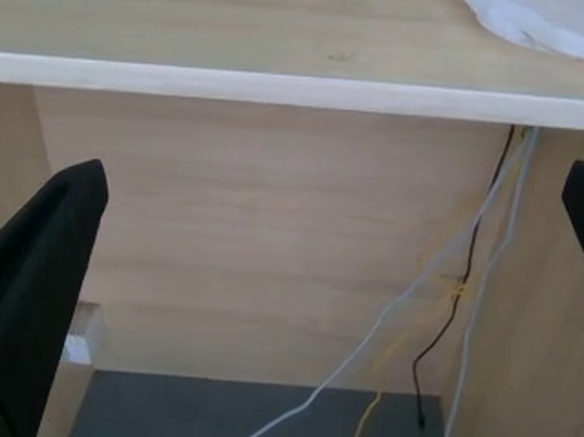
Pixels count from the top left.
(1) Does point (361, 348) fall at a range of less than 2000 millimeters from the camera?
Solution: Yes.
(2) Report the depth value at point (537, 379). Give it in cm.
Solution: 78.8 centimeters.
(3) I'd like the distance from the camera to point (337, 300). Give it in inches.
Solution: 42.3 inches.
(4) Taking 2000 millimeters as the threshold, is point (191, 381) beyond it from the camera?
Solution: No.
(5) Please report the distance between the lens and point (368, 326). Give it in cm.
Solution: 111.1 centimeters.
